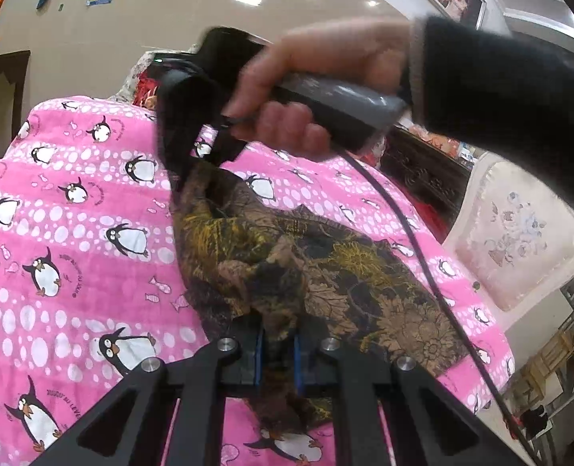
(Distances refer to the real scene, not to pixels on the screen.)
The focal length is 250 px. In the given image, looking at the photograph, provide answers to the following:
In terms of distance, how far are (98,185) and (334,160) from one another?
618mm

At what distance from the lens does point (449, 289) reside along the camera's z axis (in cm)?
39.8

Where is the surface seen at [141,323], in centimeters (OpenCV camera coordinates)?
(-11.9, 7.6, 16.7)

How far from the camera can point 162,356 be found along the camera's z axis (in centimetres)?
15.3

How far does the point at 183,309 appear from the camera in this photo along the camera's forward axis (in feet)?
0.644

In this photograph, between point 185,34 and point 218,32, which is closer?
point 218,32

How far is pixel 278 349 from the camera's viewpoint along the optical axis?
0.305ft

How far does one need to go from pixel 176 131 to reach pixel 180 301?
0.146m

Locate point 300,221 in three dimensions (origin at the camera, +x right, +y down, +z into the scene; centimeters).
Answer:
(2.0, -1.7, 36.4)

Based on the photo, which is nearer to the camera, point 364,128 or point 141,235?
point 364,128

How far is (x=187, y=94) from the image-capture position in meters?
0.137

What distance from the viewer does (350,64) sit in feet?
0.368

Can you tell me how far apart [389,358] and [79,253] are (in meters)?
0.341

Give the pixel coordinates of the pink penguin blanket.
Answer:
[62,212]

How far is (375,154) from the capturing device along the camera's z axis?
1264 millimetres

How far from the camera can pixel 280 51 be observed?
11.8 centimetres

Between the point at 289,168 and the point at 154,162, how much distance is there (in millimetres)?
247
